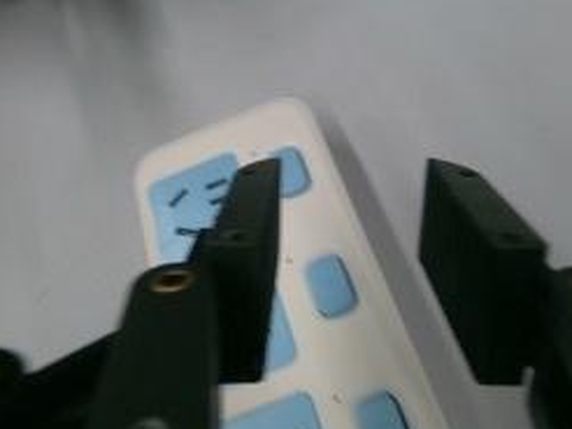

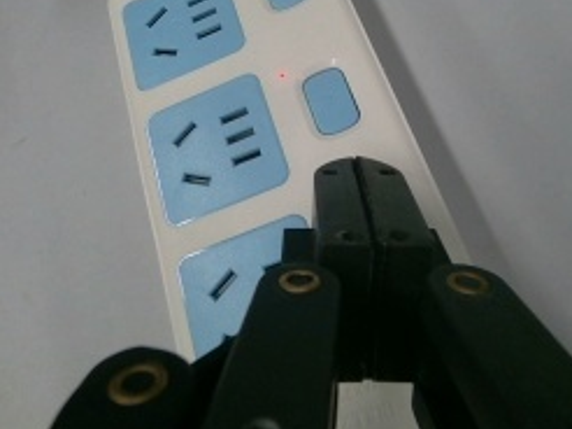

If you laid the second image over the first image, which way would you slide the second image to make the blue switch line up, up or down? down
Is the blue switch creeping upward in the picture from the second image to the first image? no
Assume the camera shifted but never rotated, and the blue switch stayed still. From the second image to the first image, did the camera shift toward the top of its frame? yes
